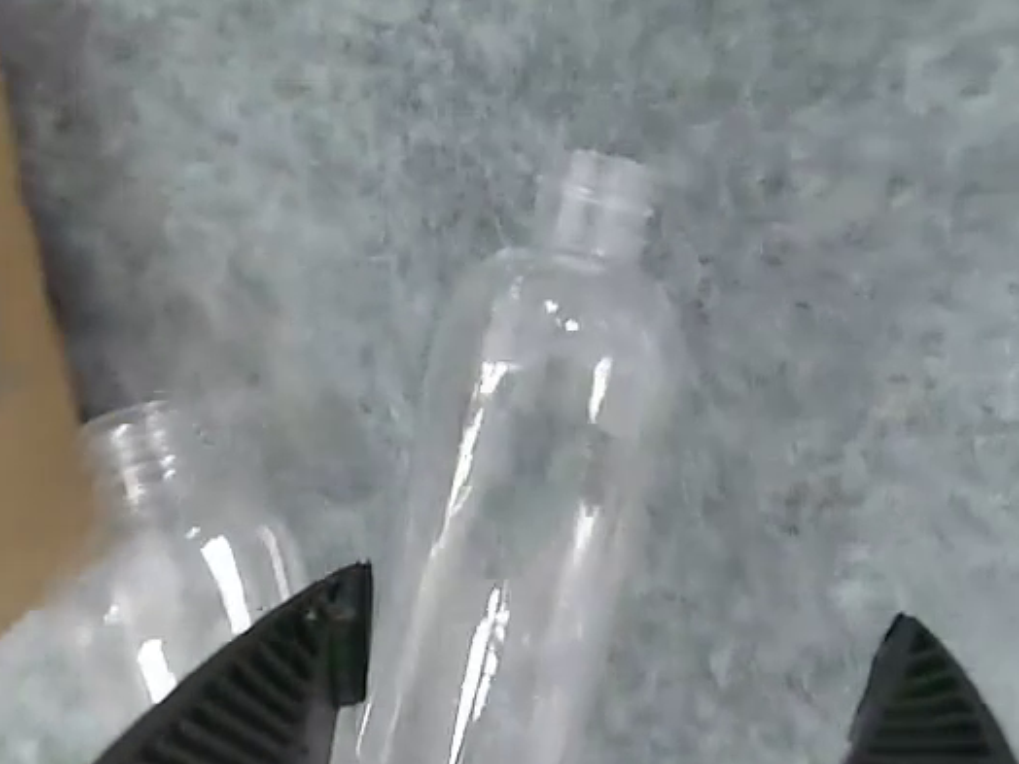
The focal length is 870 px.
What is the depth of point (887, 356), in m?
0.170
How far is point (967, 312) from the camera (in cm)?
16.7
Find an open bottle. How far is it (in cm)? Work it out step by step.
Pixel: (527, 514)
Edge pixels: (413, 471), (639, 522)
Apparent span = √((639 − 413)² + (522 − 471)²) = 232 px
True span ≈ 4.7 cm
Depth = focal length × true span / apparent span = 870 × 4.7 / 232 = 17.6 cm
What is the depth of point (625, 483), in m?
0.176
